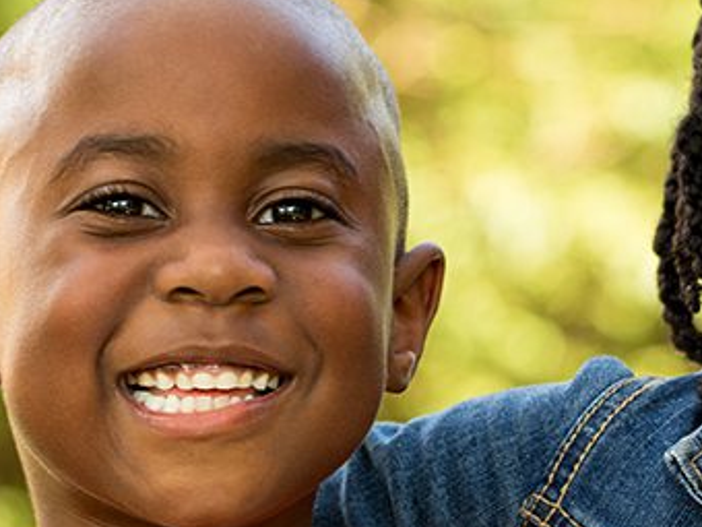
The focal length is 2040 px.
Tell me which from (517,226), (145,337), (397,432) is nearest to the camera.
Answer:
(145,337)

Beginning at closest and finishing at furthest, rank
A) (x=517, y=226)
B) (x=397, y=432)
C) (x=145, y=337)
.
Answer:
1. (x=145, y=337)
2. (x=397, y=432)
3. (x=517, y=226)

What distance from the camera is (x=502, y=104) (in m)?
5.32

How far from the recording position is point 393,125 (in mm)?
2438

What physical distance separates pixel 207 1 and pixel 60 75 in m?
0.18

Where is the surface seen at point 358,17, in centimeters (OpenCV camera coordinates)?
(2, -65, 540)

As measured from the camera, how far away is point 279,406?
2.18 metres

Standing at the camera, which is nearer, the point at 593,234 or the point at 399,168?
the point at 399,168

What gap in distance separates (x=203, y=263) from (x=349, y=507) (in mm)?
575

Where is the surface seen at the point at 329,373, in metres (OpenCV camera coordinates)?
(-0.02, 0.12, 2.20)

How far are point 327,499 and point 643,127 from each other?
2.74 meters

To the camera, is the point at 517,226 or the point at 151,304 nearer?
the point at 151,304

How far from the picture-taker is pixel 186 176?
7.10ft

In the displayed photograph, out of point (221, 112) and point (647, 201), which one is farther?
point (647, 201)

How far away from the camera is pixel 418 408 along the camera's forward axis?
5475mm

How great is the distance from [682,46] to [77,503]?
10.8 feet

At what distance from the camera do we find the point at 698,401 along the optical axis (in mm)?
2637

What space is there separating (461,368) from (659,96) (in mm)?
868

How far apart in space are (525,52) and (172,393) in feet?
10.7

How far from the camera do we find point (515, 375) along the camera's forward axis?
209 inches

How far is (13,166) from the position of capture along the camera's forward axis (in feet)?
7.42

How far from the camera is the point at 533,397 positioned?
2.59m

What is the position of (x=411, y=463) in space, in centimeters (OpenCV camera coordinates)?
(8, 25, 258)
